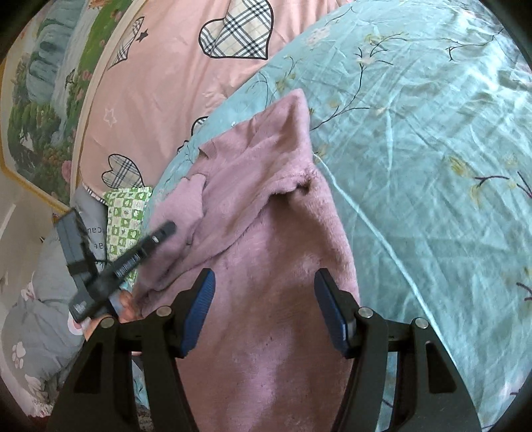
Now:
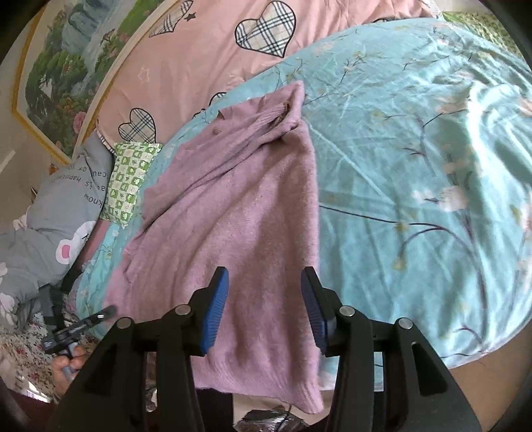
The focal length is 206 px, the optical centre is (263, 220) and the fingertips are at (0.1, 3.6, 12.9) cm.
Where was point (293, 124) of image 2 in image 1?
[301, 179]
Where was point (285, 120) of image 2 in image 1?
[289, 169]
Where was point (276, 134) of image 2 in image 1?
[279, 195]
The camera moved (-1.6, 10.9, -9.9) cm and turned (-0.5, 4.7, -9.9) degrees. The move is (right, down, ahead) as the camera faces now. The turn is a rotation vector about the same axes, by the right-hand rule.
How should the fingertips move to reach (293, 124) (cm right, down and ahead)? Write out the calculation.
Same point in image 1: (301, 179)
Lens distortion: too large to triangulate
Estimated depth ≈ 27.3 cm
Right of the camera ≈ 4.2 cm
Down from the camera ≈ -13.9 cm
From the fingertips = (right, down, depth) - fingertips = (4.2, -13.9, 27.3) - (0.1, 3.6, 12.9) = (4.1, -17.5, 14.4) cm
Between the fingers? no
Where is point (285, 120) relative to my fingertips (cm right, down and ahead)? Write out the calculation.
Same point in image 1: (289, 169)
Lens distortion: too large to triangulate
Estimated depth ≈ 28.1 cm
Right of the camera ≈ 3.3 cm
Down from the camera ≈ -15.0 cm
From the fingertips = (right, down, depth) - fingertips = (3.3, -15.0, 28.1) - (0.1, 3.6, 12.9) = (3.2, -18.6, 15.2) cm
Between the fingers? no
